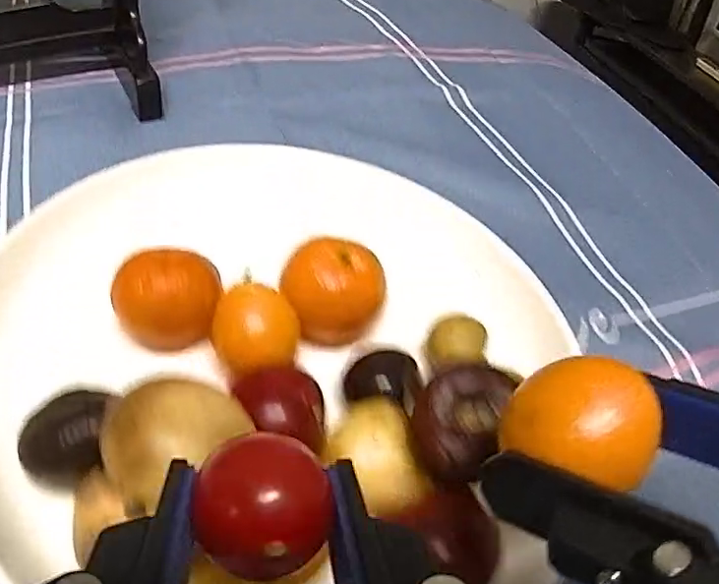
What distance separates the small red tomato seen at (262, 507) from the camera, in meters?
0.096 meters
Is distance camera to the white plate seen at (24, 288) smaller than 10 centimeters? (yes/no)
no
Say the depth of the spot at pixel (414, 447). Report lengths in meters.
0.184 meters
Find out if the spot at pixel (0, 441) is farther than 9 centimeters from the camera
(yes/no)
yes
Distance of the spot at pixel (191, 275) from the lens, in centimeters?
22.3 centimeters
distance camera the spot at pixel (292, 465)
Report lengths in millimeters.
104 millimeters
